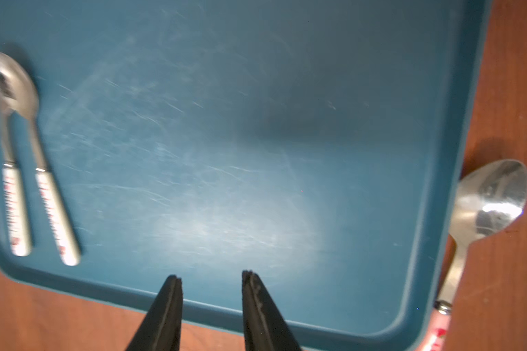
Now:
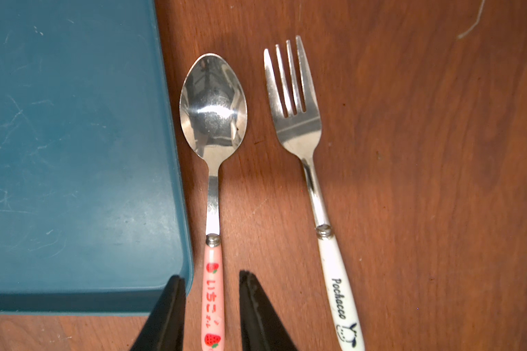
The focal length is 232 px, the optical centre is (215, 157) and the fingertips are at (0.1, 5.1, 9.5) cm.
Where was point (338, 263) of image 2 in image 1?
out of view
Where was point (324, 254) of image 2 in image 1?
out of view
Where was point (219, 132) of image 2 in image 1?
[482, 222]
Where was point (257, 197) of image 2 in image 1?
[492, 277]
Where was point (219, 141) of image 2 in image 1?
[480, 230]
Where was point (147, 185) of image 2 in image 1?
[387, 247]
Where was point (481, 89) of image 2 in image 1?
out of view
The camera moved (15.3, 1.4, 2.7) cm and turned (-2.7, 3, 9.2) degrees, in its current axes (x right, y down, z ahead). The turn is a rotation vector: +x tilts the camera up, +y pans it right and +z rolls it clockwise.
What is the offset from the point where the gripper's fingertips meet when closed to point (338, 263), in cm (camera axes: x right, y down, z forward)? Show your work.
Match in image 1: out of view, so can't triangulate
Estimated depth ≈ 12.8 cm
Right of the camera ≈ 6.9 cm
Down from the camera ≈ 5.5 cm
From the fingertips = (right, down, depth) - fingertips = (6.9, 5.5, 12.8) - (0.1, 5.1, 9.5) = (6.8, 0.4, 3.3) cm
Would the fingertips close on that exact spot? no
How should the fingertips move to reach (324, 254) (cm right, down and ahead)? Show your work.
Match in image 1: out of view, so can't triangulate
Estimated depth ≈ 12.8 cm
Right of the camera ≈ 6.1 cm
Down from the camera ≈ 5.0 cm
From the fingertips = (right, down, depth) - fingertips = (6.1, 5.0, 12.8) - (0.1, 5.1, 9.5) = (6.0, -0.1, 3.3) cm
Would the fingertips close on that exact spot? no
